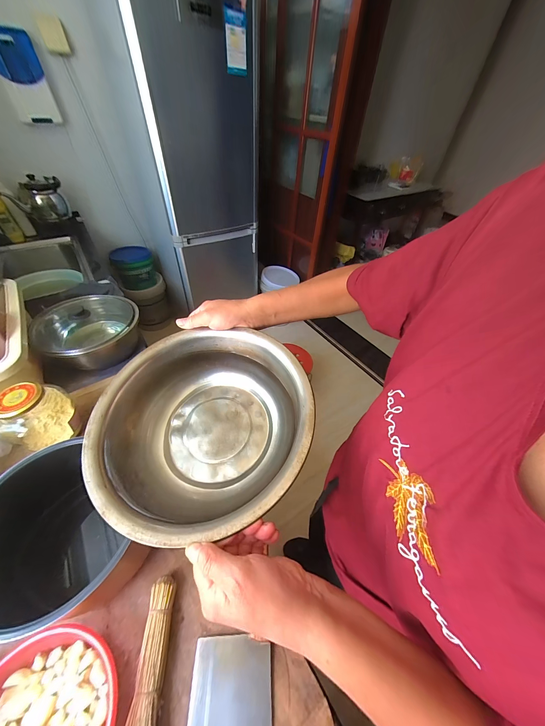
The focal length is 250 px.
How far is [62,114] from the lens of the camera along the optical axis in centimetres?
128.9

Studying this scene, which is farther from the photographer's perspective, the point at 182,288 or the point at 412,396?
the point at 182,288

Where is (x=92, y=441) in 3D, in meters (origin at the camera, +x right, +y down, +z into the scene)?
(-0.220, 0.096, 0.301)

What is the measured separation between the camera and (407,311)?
0.289 meters

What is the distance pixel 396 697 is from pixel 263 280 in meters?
2.056

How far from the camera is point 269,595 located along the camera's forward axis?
192 millimetres

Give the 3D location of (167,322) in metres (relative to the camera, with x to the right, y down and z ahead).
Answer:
(-0.813, -0.314, 1.911)

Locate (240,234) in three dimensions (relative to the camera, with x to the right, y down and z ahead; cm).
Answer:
(-19.4, -79.1, 151.7)

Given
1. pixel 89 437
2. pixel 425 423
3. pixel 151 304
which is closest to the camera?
pixel 425 423

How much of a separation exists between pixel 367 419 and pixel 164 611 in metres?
0.420

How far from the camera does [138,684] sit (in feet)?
1.047

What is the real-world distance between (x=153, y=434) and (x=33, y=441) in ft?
1.269

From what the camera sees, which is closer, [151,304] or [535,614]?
[535,614]

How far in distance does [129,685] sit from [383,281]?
2.123ft

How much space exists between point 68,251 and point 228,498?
1.686 metres

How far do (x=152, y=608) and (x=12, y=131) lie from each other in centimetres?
206.2

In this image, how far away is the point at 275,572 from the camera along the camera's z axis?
8.08 inches

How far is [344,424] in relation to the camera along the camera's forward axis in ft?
5.393

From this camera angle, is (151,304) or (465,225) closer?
(465,225)

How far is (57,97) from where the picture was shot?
1.241 m

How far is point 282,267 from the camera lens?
2054 millimetres

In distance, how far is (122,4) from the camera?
33.05 inches

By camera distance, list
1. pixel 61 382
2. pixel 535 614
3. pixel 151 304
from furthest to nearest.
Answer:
pixel 151 304 → pixel 61 382 → pixel 535 614
